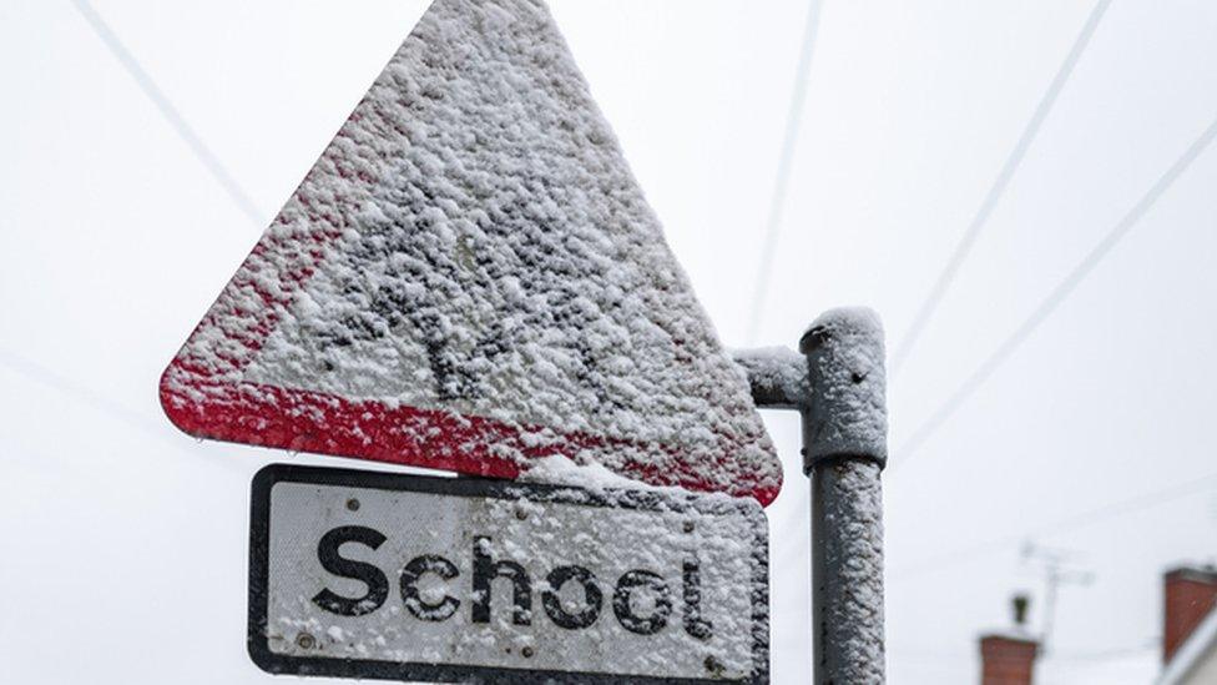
camera depth of the pole bracket at x=828, y=386: 2.39 m
camera-to-rectangular sign plate at x=503, y=580 distance: 2.15 m
the spot at x=692, y=429 camera depth: 2.24 m
the spot at x=485, y=320 distance from viewpoint: 2.19 m
camera-to-spot at x=691, y=379 distance: 2.27 m
measured depth of the spot at x=458, y=65: 2.27 m
